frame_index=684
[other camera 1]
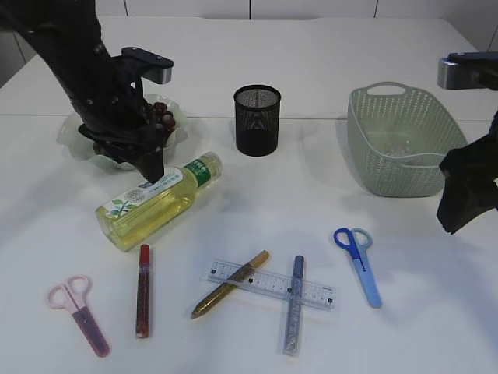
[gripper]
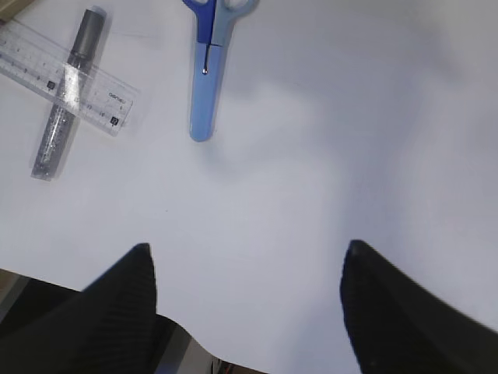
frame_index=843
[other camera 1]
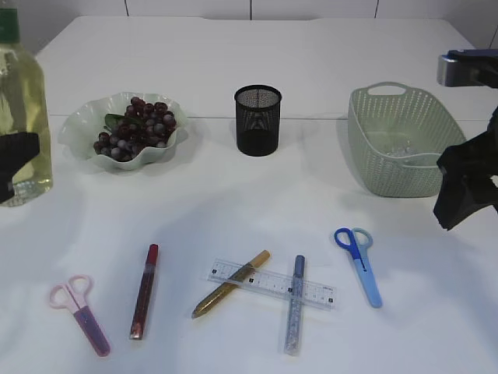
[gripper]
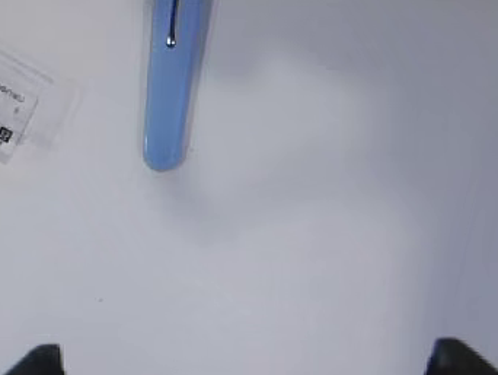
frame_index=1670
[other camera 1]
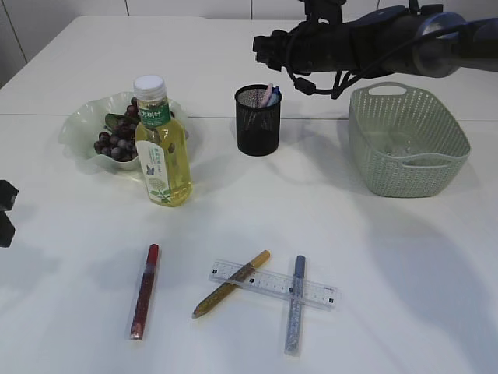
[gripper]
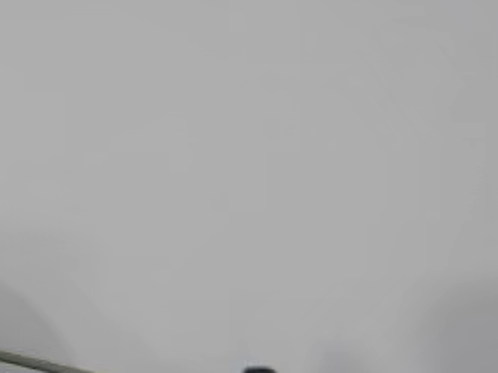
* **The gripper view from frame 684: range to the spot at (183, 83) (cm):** 28.1
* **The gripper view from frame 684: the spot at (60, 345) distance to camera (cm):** 6.8
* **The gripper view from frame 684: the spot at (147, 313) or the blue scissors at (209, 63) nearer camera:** spot at (147, 313)
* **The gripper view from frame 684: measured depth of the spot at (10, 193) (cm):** 31.0
